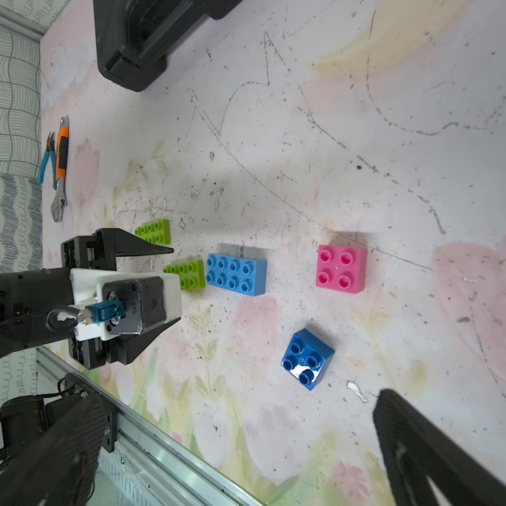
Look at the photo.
<question>Should the end effector go left or right so it's aligned with the dark-blue square brick near x=307, y=359?</question>
<answer>Looks like right.</answer>
<question>Do I correct left or right to get aligned with the pink square brick near x=341, y=268?</question>
<answer>Right.</answer>
<question>How far must the jaws travel forward to reach the level of the dark-blue square brick near x=307, y=359?</question>
<answer>It's 105 millimetres.</answer>
